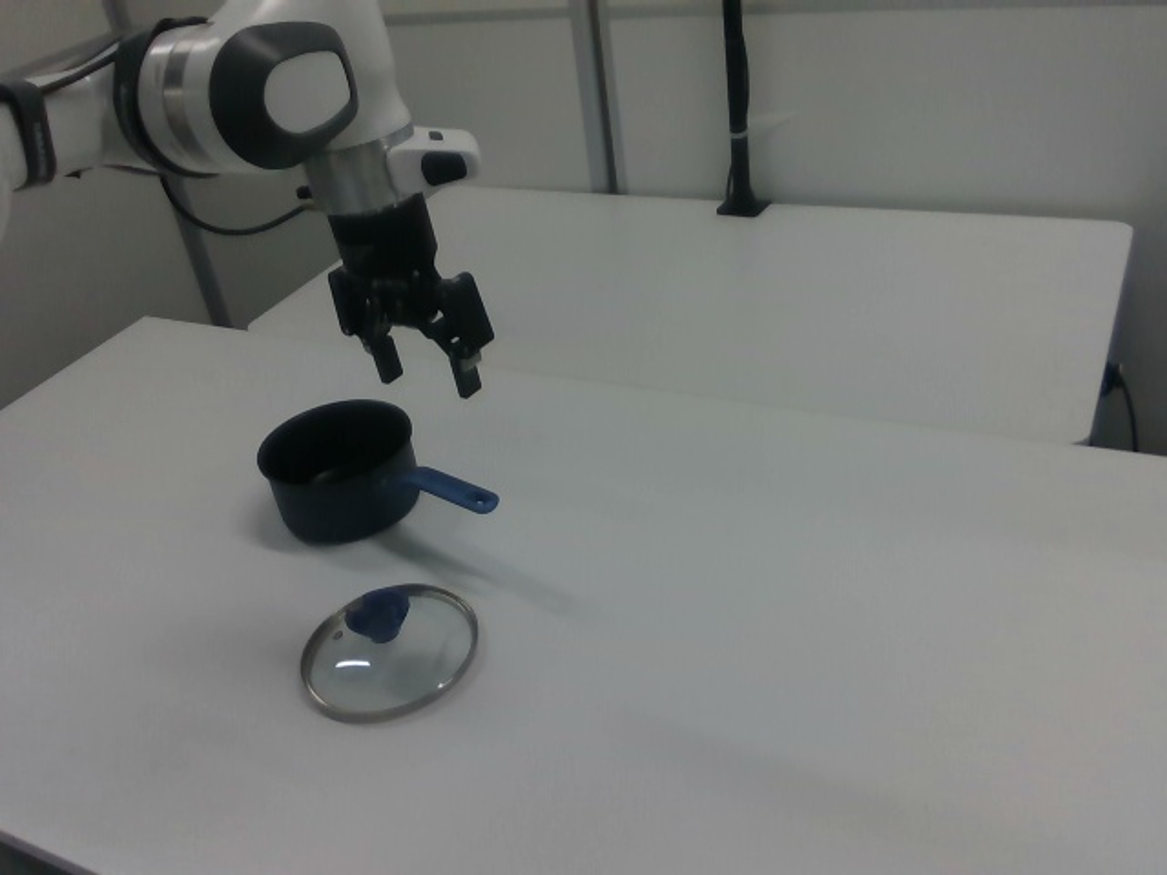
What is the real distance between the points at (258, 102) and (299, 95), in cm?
3.1
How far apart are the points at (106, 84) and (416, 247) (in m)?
0.236
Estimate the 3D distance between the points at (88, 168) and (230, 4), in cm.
14.5
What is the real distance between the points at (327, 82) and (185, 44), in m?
0.091
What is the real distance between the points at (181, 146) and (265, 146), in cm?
6.2
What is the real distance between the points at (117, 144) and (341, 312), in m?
0.233
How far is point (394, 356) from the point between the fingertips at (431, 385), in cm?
4.8
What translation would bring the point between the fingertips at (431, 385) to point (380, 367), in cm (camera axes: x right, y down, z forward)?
-4.5, -1.6, 1.0
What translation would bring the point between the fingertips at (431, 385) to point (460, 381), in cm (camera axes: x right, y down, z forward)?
2.9, -0.1, -4.4
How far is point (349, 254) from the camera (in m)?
0.842
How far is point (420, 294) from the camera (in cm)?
86.0
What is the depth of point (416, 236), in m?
0.841
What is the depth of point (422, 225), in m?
0.846
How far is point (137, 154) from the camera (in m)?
0.754
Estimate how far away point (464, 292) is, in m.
0.847
